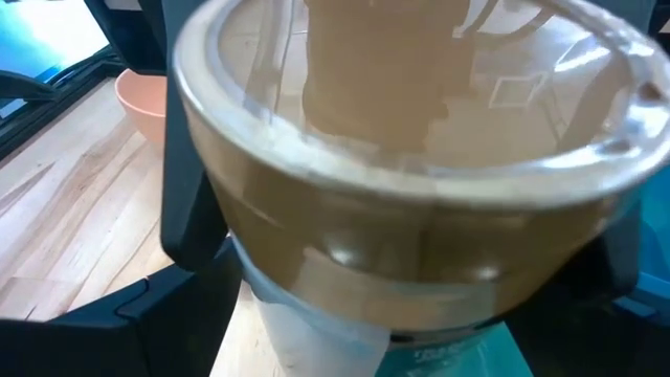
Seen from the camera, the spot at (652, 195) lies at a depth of 14.0 inches.
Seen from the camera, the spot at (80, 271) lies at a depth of 10.0 inches.
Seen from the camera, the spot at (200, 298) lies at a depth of 3.1 inches.
